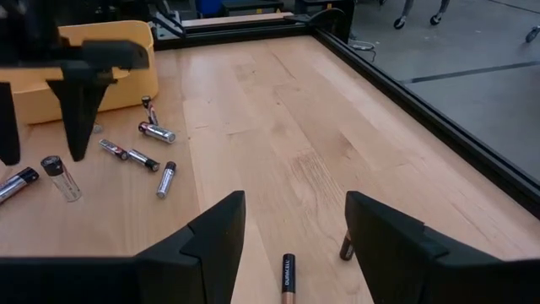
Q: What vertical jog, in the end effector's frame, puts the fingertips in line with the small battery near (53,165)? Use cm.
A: Move the gripper 3.8 centimetres down.
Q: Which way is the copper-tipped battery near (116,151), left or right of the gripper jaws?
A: The copper-tipped battery near (116,151)? left.
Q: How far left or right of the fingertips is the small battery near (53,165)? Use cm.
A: Maybe 20.1 centimetres left.
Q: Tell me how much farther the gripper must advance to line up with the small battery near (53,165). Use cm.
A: Still 12.1 centimetres.
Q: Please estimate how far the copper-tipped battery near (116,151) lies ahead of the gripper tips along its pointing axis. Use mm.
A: Roughly 194 millimetres ahead of the tips.
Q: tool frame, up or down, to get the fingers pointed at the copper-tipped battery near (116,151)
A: The gripper should go down.
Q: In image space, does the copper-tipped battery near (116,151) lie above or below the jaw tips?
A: In the image, the copper-tipped battery near (116,151) is above the jaw tips.
